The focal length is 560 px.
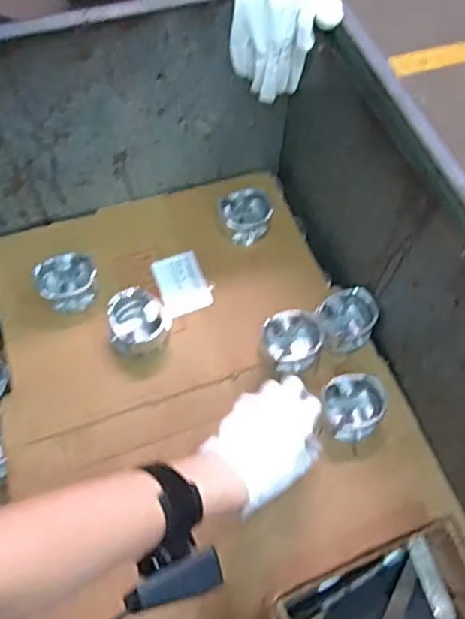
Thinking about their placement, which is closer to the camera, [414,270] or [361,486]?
[414,270]

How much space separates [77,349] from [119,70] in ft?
1.137

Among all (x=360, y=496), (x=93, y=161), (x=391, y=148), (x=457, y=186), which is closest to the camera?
(x=457, y=186)

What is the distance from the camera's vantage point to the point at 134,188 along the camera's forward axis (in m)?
0.828

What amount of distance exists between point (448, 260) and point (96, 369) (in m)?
0.442

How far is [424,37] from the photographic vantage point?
5.252 ft

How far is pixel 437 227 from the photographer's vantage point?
0.531m

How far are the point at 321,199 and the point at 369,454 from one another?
1.147 feet

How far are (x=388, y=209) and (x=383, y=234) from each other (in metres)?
0.041

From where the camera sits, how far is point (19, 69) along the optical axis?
1.949 ft

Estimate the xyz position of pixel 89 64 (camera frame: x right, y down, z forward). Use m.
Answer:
(-0.161, -0.275, 0.622)

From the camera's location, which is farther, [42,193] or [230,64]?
[42,193]

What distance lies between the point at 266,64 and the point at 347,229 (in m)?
0.231

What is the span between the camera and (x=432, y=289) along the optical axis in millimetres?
578

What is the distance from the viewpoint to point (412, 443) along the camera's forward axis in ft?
2.261

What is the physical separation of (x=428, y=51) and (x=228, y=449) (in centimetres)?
152.4

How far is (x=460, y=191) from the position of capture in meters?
0.484

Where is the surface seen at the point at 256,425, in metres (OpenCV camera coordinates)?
(0.024, 0.111, 0.548)

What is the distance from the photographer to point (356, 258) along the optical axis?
2.406 ft

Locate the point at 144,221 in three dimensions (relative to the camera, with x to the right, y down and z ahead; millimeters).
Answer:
(-130, -132, 832)

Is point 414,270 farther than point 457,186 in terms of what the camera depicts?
Yes

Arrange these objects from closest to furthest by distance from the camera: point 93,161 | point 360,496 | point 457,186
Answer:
point 457,186 < point 360,496 < point 93,161

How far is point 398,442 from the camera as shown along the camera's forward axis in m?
0.691
